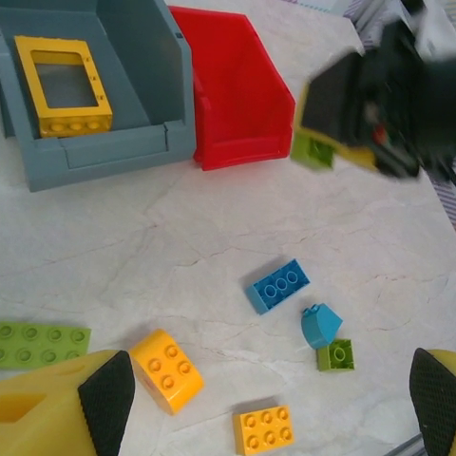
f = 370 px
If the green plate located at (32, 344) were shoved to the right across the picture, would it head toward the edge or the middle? the middle
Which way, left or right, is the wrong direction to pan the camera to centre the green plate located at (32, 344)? right
